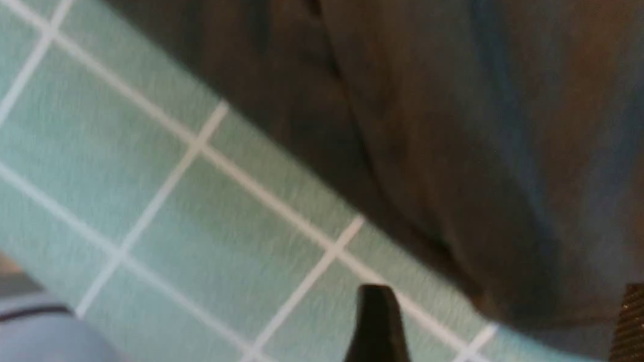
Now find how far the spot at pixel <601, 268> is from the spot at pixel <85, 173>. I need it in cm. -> Measured in 3D, the distance from the spot at pixel <85, 173> to the spot at pixel <601, 268> is 15cm.
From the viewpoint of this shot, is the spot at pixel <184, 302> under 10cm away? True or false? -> False.
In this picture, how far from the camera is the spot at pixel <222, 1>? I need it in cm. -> The camera sees the spot at pixel <222, 1> at a depth of 14cm.
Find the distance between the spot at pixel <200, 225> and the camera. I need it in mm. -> The range from the camera to the spot at pixel <200, 225> is 160mm.
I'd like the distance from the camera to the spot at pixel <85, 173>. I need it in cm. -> From the lens, the spot at pixel <85, 173> is about 16cm away.
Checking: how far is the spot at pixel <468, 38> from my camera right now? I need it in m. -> Along the camera's viewing axis, the spot at pixel <468, 38> is 0.14m out.
